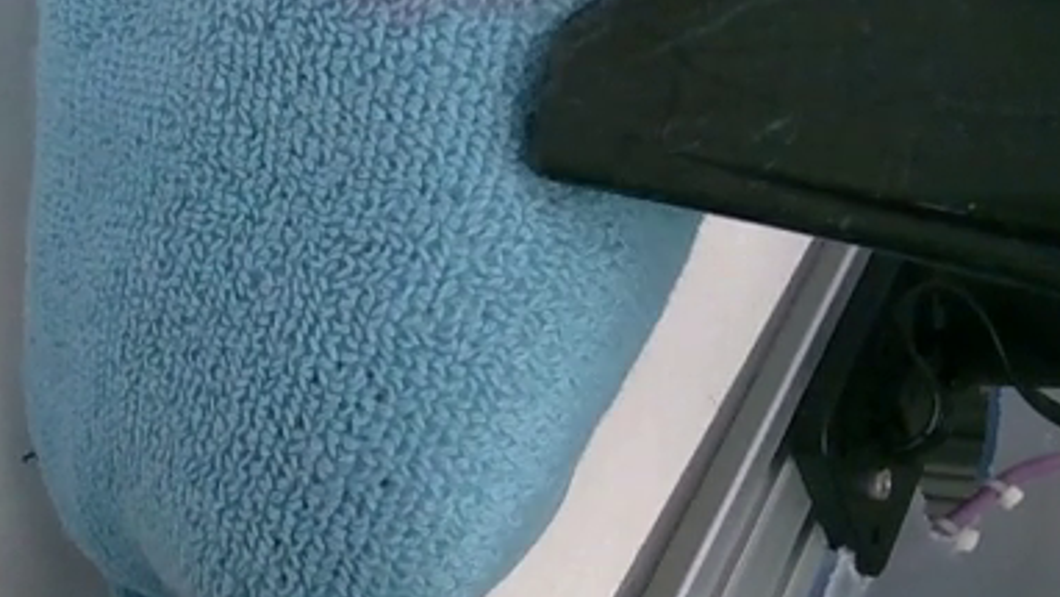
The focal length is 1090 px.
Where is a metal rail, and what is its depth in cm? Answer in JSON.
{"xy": [753, 551], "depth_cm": 29.8}
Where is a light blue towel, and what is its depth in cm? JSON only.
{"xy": [309, 301], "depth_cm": 10.2}
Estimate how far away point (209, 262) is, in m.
0.104
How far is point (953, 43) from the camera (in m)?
0.083
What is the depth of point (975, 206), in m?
0.085
